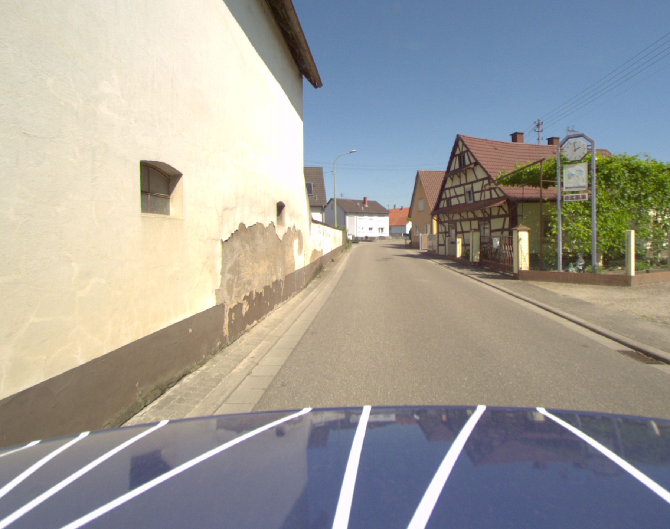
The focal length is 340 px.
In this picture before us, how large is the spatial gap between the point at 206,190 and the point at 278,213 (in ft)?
10.6

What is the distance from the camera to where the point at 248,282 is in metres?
5.43

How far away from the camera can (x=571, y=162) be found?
904cm

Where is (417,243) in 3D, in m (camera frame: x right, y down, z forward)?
(9.20, -2.33, 36.14)

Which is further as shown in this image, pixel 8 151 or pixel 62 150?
pixel 62 150

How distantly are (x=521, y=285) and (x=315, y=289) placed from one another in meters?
6.21

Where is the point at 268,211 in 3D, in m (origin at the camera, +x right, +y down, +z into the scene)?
(-1.18, -0.99, 6.26)

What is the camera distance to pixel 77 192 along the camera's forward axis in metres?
2.42

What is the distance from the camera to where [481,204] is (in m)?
17.2

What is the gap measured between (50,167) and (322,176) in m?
37.3

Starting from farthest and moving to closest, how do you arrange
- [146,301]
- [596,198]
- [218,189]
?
[596,198] > [218,189] > [146,301]

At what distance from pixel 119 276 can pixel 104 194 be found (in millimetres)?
628

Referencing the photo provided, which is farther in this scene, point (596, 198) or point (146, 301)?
point (596, 198)

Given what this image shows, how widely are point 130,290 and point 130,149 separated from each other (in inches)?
45.1

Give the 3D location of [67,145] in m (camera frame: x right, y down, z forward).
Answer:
(-1.72, -0.78, 2.33)

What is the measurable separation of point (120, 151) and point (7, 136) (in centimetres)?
84

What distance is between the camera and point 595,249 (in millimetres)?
9949

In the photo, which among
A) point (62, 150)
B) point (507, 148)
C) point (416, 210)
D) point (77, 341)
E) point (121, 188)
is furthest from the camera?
point (416, 210)

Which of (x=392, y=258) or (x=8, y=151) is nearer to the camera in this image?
(x=8, y=151)

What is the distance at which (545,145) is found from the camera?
19618 mm

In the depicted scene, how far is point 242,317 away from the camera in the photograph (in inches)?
206

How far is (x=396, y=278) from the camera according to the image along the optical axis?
40.2 feet

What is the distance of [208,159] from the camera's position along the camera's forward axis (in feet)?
13.5
